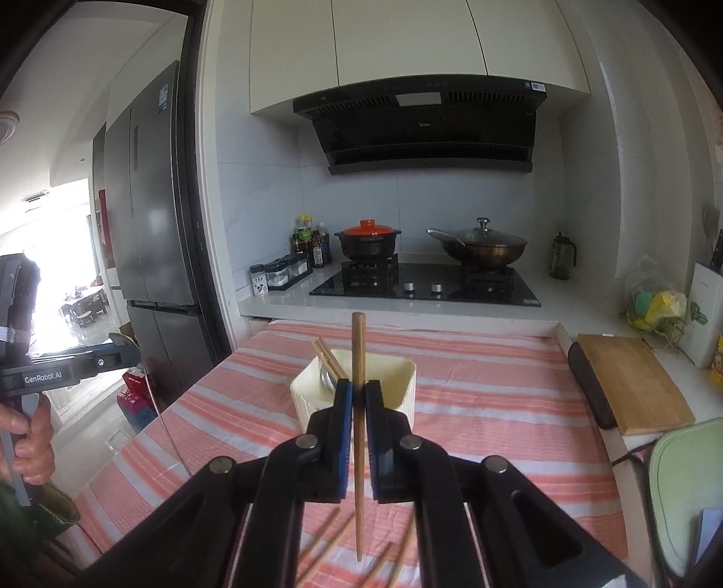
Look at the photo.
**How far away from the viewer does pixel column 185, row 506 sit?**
It's 4.4 cm away.

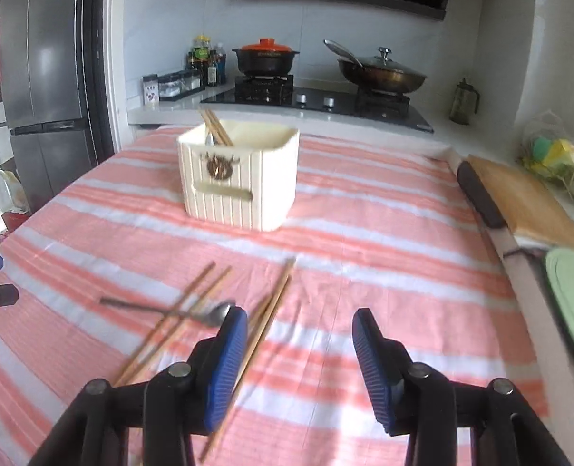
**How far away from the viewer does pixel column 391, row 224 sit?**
It's 45.0 cm away.

